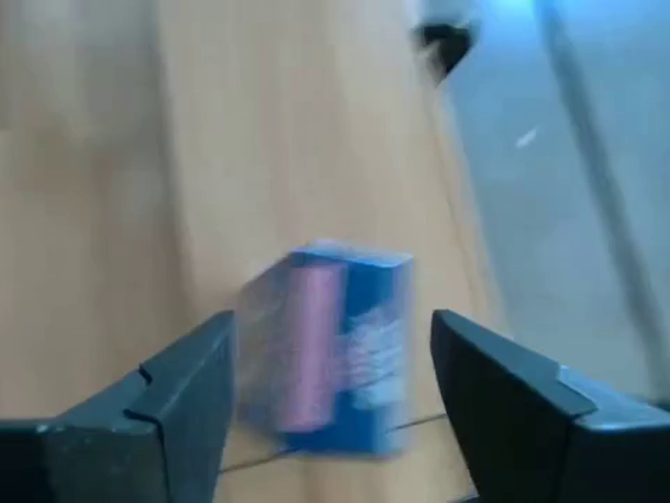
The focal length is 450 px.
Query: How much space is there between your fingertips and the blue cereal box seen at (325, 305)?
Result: 48 millimeters
